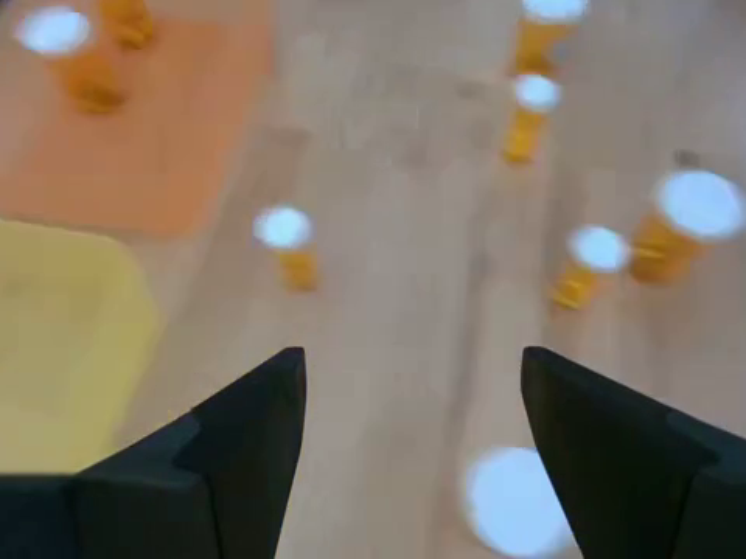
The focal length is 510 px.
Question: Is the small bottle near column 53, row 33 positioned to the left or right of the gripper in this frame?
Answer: left

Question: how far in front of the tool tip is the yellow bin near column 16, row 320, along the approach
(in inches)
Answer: 8.1 inches

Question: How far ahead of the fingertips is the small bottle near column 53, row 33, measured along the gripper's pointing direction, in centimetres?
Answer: 30.0 centimetres

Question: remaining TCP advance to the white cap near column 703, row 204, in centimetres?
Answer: 18.3 centimetres

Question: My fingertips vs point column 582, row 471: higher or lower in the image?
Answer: higher

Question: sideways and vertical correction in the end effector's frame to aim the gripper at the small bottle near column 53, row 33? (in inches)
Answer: 9.4 inches to the left / 4.1 inches up

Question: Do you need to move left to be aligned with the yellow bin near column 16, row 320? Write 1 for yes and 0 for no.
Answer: 1

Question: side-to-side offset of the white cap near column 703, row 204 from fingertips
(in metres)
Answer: 0.176 metres to the right

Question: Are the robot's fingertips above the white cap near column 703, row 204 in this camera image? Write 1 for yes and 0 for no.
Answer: 0

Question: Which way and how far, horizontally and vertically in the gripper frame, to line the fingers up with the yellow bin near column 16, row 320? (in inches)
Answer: 9.7 inches to the left / 3.2 inches down

